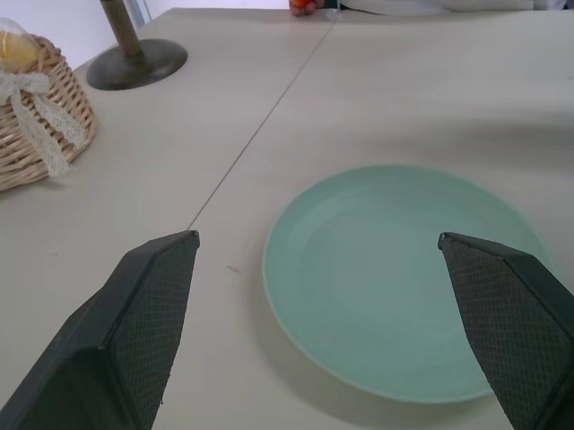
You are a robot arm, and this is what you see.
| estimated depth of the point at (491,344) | 3.1 in |
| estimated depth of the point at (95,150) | 16.7 in |
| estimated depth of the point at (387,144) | 14.3 in |
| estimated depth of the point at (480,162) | 13.0 in |
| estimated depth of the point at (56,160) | 14.4 in |
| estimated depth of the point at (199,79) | 20.6 in |
